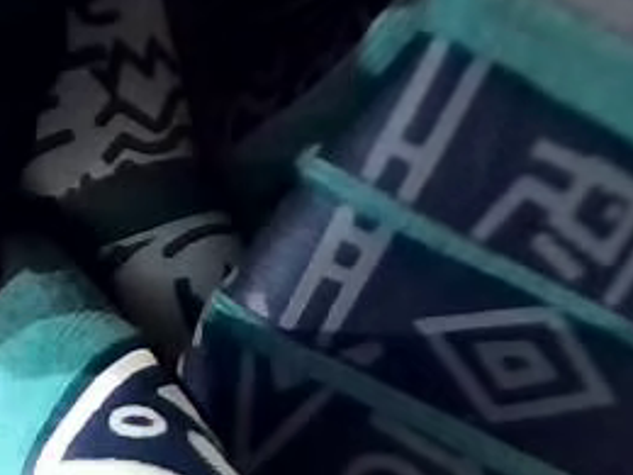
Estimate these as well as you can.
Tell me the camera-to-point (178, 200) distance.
About 3.1 inches
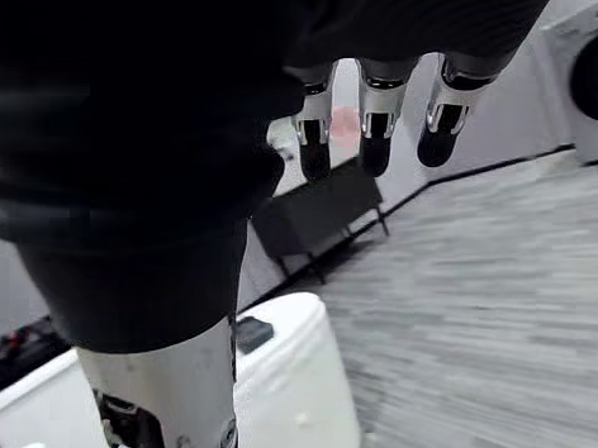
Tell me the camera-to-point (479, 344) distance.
About 45.6 inches
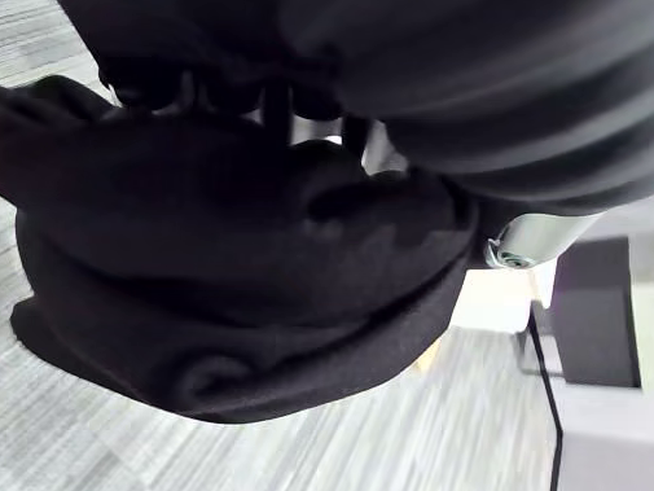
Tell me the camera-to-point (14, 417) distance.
About 19.8 inches
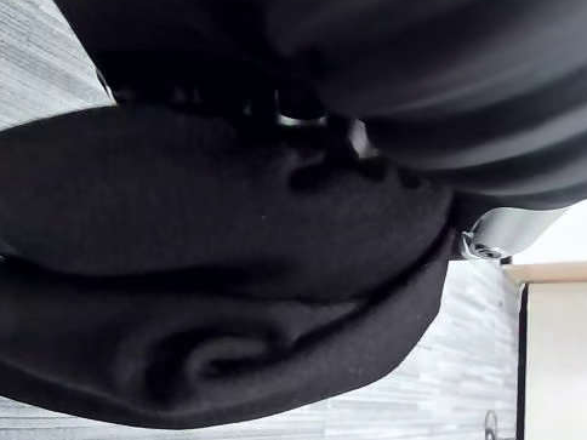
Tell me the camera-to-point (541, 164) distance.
About 2.2 inches
